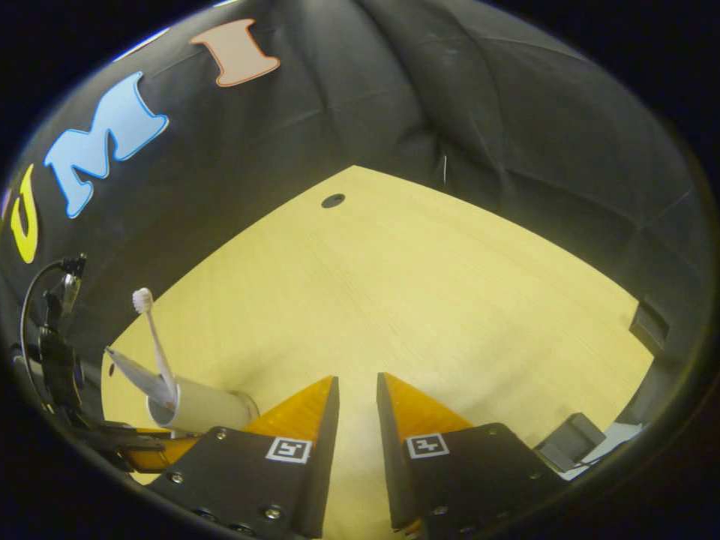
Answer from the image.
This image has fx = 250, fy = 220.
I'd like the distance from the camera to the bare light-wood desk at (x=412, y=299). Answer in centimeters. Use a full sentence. The bare light-wood desk at (x=412, y=299) has a depth from the camera of 26.9 cm.
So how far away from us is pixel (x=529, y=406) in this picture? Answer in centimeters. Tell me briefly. The distance from the camera to pixel (x=529, y=406) is 14.0 cm.
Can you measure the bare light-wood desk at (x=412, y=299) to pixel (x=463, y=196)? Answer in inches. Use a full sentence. The distance separating the bare light-wood desk at (x=412, y=299) and pixel (x=463, y=196) is roughly 20.1 in.
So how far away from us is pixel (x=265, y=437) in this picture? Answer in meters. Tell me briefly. From the lens, pixel (x=265, y=437) is about 0.066 m away.
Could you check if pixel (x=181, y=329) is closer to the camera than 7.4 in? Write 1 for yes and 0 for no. 0
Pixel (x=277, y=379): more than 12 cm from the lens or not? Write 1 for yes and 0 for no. 1
